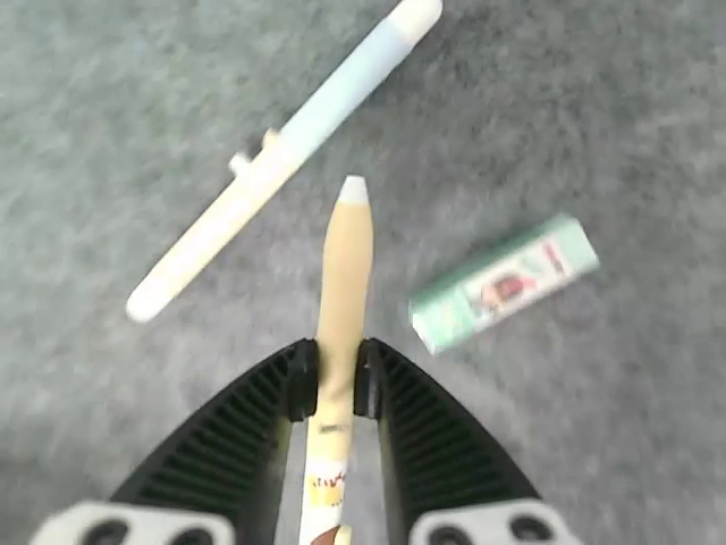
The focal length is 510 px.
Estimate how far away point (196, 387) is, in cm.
19.7
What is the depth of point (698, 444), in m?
0.188
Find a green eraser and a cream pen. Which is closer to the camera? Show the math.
Green eraser: at (506, 285), depth ~ 16.7 cm
Cream pen: at (345, 266), depth ~ 12.1 cm
Depths: 12.1 < 16.7
Closer to the camera: cream pen
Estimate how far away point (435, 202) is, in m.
0.174
